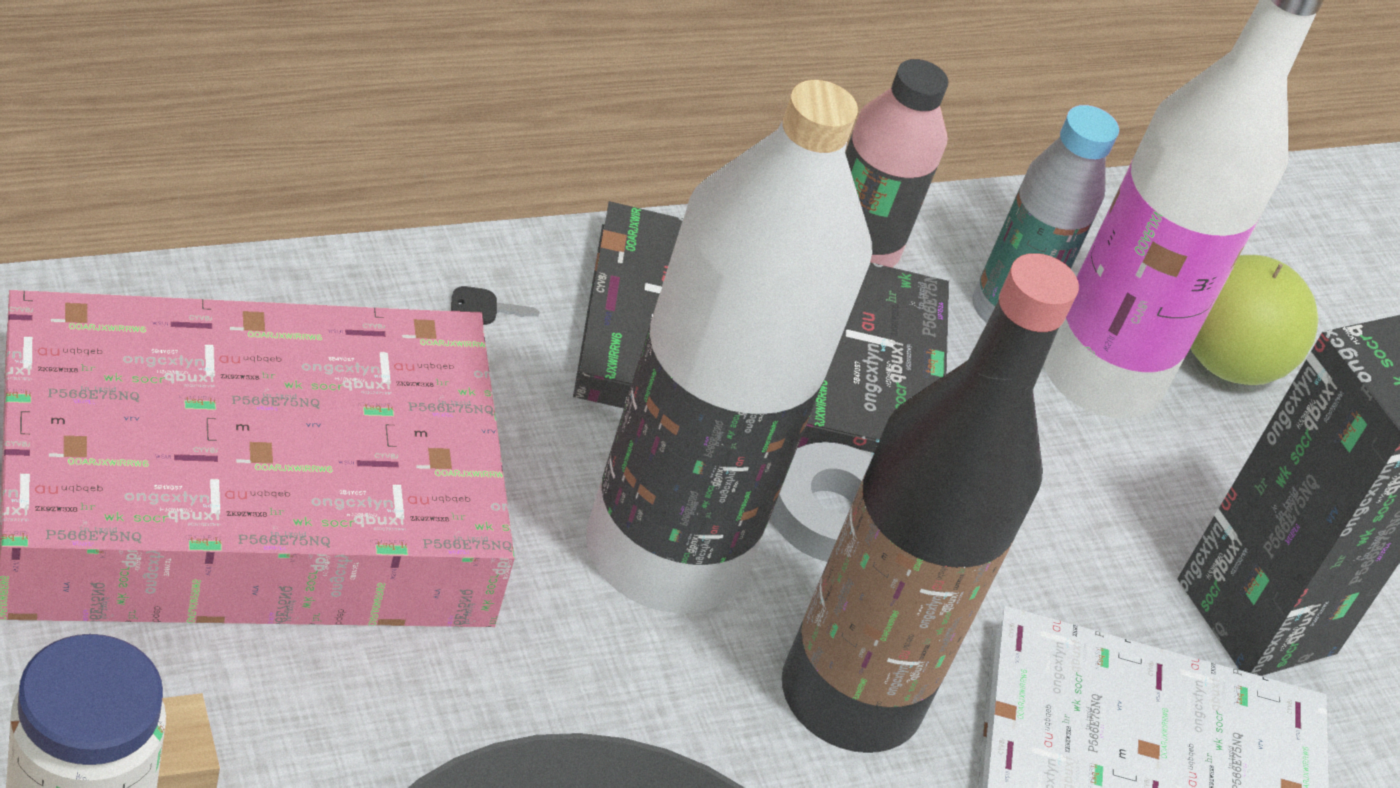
Can you see whether the jar at 87,717 or the key at 485,304 is farther from the camera?
=> the key
I want to know how far the point at 593,202 is from the jar at 87,717. Measure in metres.
=> 1.53 m
Kindly provide the distance between the key at 485,304 and the bottle at 898,155. Measure in metres.
=> 0.25 m
Which is further off, the point at 83,769 or the point at 1107,708?
=> the point at 1107,708
Depth estimate for the bottle at 898,155, please. Measure in metres.
=> 1.46 m
